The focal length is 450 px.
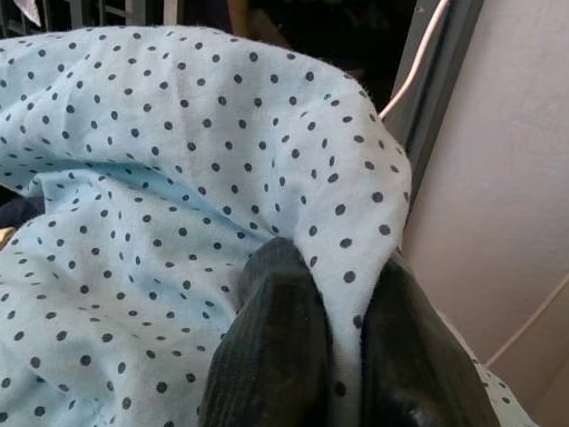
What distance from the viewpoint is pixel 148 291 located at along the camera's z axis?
103mm

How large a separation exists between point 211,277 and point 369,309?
4.6 cm

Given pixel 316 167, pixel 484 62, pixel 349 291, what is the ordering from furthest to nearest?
1. pixel 484 62
2. pixel 316 167
3. pixel 349 291

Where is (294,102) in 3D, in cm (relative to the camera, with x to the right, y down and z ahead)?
(0.2, -2.5, 10.4)

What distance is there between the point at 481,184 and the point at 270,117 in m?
0.726

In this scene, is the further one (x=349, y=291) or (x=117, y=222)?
(x=117, y=222)

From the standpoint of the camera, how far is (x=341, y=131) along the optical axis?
91 mm

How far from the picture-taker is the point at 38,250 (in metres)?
0.113

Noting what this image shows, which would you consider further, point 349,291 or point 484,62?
point 484,62

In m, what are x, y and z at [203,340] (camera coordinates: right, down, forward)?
(-0.016, 0.025, 0.088)

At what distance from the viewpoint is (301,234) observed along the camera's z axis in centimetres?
8.1

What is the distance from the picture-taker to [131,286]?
106 mm

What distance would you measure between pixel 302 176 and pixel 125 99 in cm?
5.2

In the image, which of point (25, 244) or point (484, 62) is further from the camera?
point (484, 62)

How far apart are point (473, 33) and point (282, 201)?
70.6 cm

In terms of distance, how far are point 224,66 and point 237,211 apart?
0.034m

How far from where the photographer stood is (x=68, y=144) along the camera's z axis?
0.394 ft

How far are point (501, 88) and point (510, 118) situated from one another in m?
0.048

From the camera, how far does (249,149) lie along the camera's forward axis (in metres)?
0.108

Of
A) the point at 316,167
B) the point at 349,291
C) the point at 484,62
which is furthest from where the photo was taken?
the point at 484,62

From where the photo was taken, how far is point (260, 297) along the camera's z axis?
66 mm

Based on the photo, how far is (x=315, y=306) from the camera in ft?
0.215

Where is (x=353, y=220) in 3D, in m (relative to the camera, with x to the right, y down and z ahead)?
(0.011, 0.001, 0.075)
